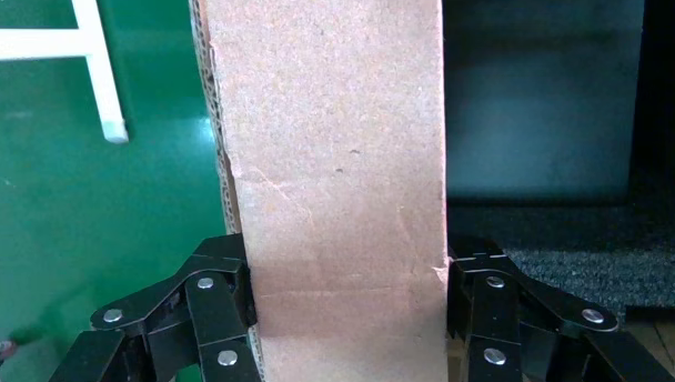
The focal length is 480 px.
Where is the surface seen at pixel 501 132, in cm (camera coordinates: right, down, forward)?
(13.6, -4.8, 41.5)

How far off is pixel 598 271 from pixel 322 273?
273mm

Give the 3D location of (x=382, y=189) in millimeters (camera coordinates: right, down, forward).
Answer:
(11, 0, 124)

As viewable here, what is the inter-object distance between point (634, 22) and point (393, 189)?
0.331 metres

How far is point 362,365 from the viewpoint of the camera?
0.453ft

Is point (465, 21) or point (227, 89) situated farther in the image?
point (465, 21)

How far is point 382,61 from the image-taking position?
11.6 centimetres

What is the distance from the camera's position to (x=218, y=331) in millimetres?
102

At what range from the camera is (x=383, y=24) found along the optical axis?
114 mm

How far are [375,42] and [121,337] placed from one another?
0.288 ft

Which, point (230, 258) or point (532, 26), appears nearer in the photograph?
point (230, 258)

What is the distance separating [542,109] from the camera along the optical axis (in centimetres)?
39.9

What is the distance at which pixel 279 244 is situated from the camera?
13.0 centimetres

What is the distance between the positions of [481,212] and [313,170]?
33.2 centimetres

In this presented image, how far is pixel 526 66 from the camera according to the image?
391 millimetres

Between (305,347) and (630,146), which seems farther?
(630,146)

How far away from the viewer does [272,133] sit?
0.122 m

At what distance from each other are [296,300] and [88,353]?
0.182 feet

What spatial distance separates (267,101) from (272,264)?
0.044 metres

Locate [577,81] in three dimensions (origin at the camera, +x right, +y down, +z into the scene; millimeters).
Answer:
(184, -84, 385)

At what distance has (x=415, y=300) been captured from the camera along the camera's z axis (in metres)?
0.132
